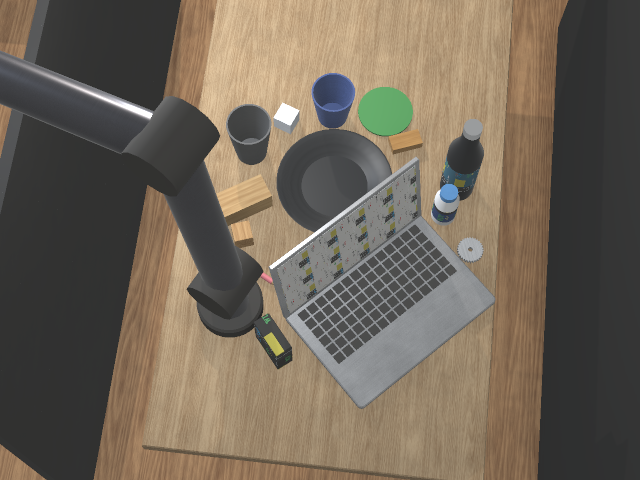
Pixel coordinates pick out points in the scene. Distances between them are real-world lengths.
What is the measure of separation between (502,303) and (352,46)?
0.930 meters

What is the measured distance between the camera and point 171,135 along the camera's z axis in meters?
1.405

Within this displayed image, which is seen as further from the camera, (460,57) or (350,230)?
(460,57)

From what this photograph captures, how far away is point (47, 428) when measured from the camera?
2201 millimetres

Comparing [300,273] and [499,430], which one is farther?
[499,430]

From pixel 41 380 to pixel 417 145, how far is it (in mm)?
809

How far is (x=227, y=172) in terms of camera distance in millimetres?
2068

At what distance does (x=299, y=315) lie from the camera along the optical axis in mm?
1959

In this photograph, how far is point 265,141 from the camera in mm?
1993

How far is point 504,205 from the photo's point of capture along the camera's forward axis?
9.600ft

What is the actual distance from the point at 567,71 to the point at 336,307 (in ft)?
3.971

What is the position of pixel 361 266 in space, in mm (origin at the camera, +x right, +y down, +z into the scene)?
(71, 46, 1992)

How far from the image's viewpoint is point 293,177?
6.740ft

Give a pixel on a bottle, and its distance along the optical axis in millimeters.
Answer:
(445, 205), 1961 millimeters

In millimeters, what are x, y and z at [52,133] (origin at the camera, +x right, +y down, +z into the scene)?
(-466, -186, 2016)

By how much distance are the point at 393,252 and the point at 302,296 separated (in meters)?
0.184

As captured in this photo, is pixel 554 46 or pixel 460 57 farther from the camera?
pixel 554 46

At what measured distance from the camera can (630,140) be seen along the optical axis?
2.097 meters
